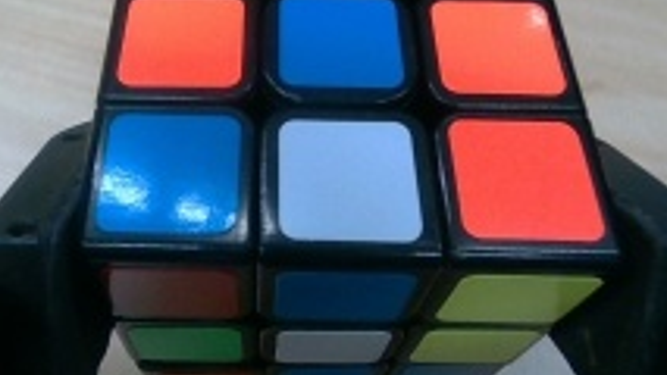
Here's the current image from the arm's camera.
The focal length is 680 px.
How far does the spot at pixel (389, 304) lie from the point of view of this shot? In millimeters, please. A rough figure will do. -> It's about 74 millimeters away.
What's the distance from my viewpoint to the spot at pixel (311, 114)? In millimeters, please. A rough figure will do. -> That's 71 millimeters.
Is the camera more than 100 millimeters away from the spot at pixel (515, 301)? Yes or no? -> No
